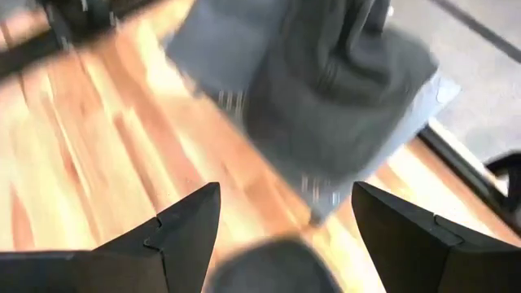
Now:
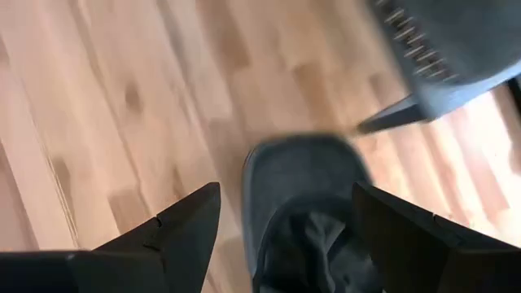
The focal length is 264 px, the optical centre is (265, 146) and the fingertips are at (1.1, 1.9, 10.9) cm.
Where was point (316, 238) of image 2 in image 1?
out of view
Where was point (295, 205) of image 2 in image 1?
out of view
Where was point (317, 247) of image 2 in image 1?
out of view
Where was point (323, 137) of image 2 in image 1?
[280, 241]
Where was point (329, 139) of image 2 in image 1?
[286, 243]
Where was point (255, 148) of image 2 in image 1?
[220, 268]
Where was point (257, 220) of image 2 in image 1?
out of view
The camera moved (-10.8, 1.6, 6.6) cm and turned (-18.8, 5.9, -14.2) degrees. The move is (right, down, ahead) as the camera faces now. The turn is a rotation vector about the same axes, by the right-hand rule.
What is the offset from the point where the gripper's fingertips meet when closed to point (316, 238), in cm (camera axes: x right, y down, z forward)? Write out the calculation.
In image 1: out of view, so can't triangulate
Estimated depth: about 29.8 cm
Right of the camera = (x - centre x) * depth / focal length = (316 - 265) * 29.8 / 264 = 5.8 cm
Down from the camera = (y - centre y) * depth / focal length = (238 - 146) * 29.8 / 264 = 10.4 cm
Offset = (right, down, depth) - fingertips = (5.8, 10.4, 29.8) - (1.1, 1.9, 10.9) = (4.7, 8.5, 18.9) cm
Is that point where the fingertips would close? no
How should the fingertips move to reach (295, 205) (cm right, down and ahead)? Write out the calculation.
In image 1: out of view, so can't triangulate
Estimated depth: about 30.0 cm
Right of the camera = (x - centre x) * depth / focal length = (295 - 265) * 30.0 / 264 = 3.4 cm
Down from the camera = (y - centre y) * depth / focal length = (205 - 146) * 30.0 / 264 = 6.7 cm
Offset = (right, down, depth) - fingertips = (3.4, 6.7, 30.0) - (1.1, 1.9, 10.9) = (2.3, 4.8, 19.1) cm
Is that point where the fingertips would close? no
